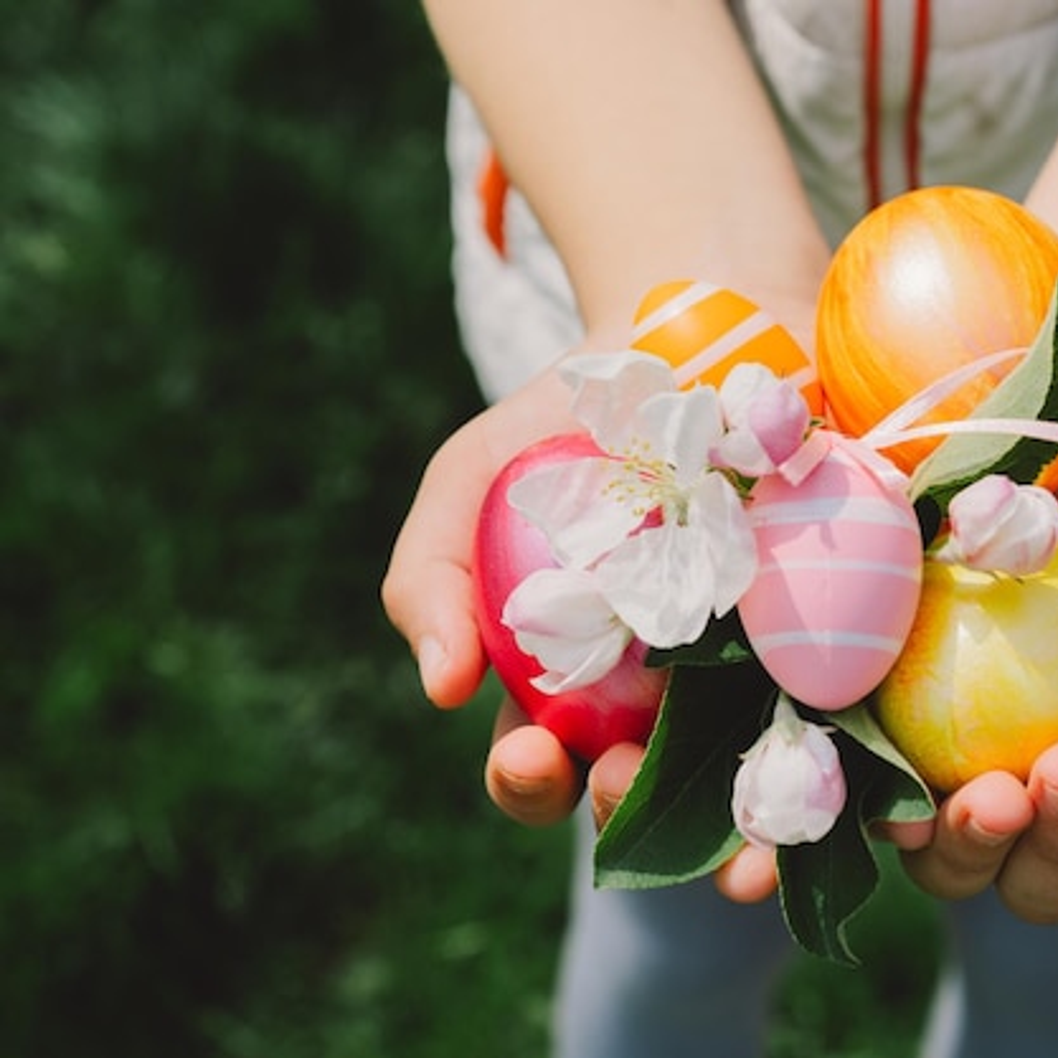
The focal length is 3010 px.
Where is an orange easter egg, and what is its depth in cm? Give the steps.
Pixel: (719, 336)
Endpoints: (640, 308), (815, 371)
Size in the image = √((815 − 640)² + (371 − 308)²) = 186 px
Actual size ≈ 3.2 cm
Depth = focal length × actual size ÷ size in the image = 3010 × 3.2 ÷ 186 = 51.8 cm
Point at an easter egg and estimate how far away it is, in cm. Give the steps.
Pixel: (518, 668)
Endpoints: (496, 478), (600, 754)
Size in the image = √((600 − 496)² + (754 − 478)²) = 295 px
Actual size ≈ 5.1 cm
Depth = focal length × actual size ÷ size in the image = 3010 × 5.1 ÷ 295 = 52.0 cm
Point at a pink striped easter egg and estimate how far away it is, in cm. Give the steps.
Pixel: (830, 579)
Endpoints: (823, 709), (841, 440)
Size in the image = √((841 − 823)² + (709 − 440)²) = 270 px
Actual size ≈ 4.4 cm
Depth = focal length × actual size ÷ size in the image = 3010 × 4.4 ÷ 270 = 49.1 cm
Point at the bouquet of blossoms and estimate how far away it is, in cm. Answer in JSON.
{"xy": [833, 554], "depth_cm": 48.8}
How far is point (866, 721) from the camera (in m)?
0.50
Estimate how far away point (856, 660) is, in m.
0.49
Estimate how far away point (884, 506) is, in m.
0.49
